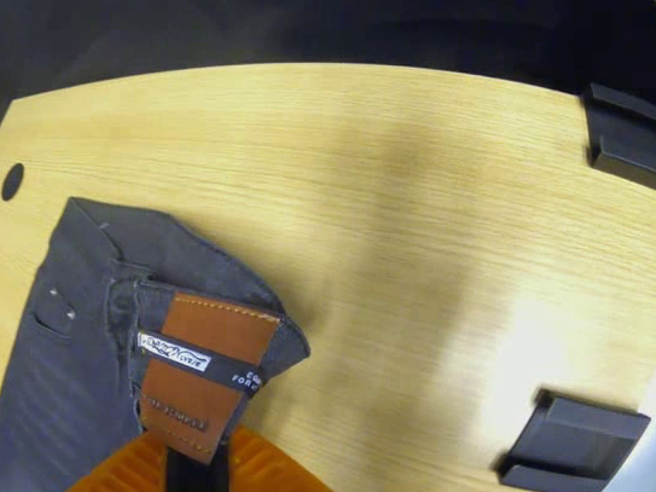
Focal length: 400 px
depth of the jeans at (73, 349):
24 cm
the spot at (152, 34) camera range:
50 cm
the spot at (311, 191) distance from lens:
25 cm
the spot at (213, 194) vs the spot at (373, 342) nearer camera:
the spot at (373, 342)
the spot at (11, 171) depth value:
36 cm
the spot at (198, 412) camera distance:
11 cm
